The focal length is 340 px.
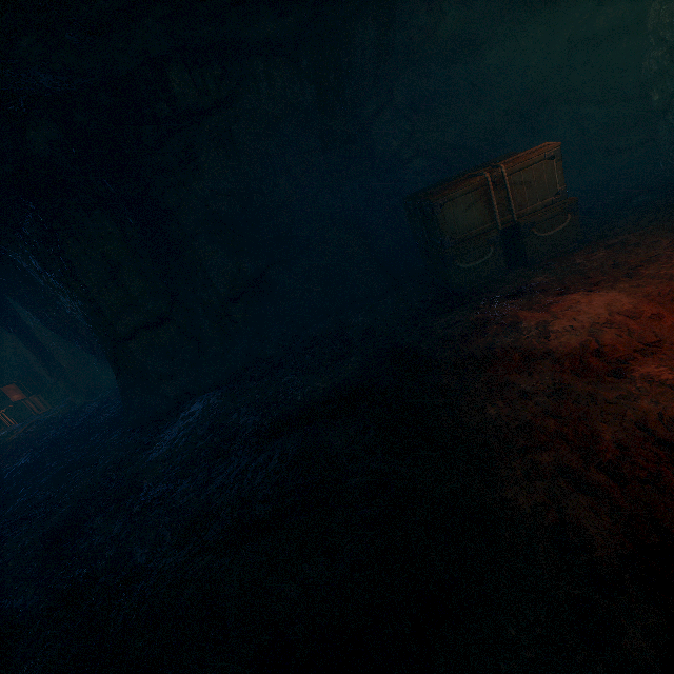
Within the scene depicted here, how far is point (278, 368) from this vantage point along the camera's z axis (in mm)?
6387

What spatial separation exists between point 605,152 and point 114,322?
11.1 meters

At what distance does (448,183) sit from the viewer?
583cm

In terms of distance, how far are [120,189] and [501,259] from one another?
22.8 ft

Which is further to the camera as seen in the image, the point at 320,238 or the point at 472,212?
the point at 320,238

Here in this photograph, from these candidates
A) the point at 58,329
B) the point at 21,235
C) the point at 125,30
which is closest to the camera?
the point at 125,30

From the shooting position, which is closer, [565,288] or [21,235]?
[565,288]

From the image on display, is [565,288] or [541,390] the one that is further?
[565,288]

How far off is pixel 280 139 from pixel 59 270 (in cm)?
528

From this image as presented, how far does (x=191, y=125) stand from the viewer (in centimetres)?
611

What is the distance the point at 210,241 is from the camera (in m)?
6.96

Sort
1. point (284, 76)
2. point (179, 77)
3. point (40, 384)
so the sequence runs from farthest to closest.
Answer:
1. point (40, 384)
2. point (284, 76)
3. point (179, 77)

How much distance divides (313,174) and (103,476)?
305 inches

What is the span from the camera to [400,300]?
22.6ft

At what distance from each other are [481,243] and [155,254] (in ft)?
20.7

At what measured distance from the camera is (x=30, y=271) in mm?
7125

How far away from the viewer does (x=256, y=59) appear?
20.1ft

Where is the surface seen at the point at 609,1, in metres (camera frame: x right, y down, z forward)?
(5.18, -6.38, 6.41)

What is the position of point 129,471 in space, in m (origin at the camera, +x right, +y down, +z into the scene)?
(-3.16, 2.04, 5.11)

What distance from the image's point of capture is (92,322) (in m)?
5.97

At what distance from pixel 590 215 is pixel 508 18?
174 inches

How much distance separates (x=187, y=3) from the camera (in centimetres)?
425

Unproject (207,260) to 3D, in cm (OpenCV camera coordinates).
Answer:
(-264, -156, 690)
